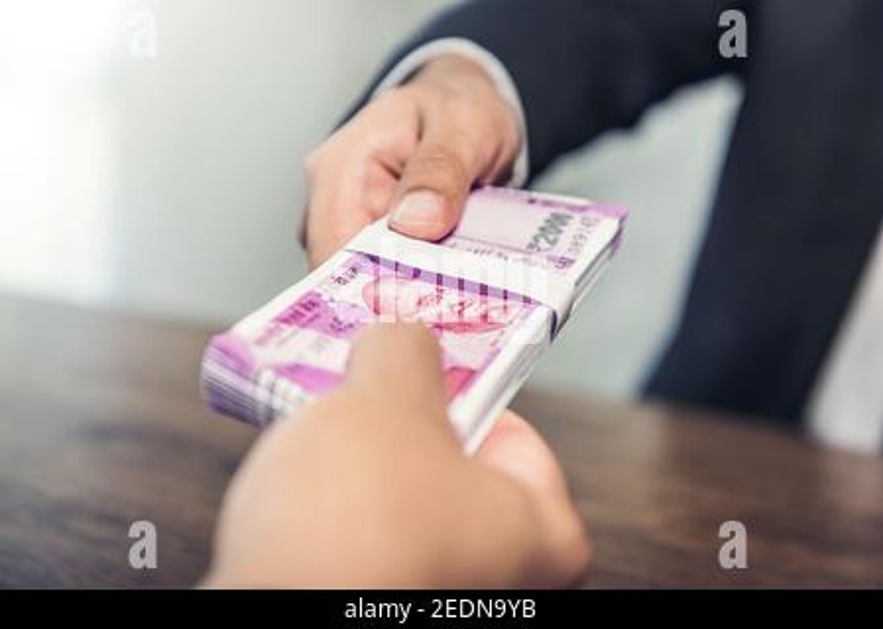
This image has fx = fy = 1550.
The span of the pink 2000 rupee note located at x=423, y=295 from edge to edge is 74 mm.
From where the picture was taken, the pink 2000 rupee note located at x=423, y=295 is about 483 mm away.
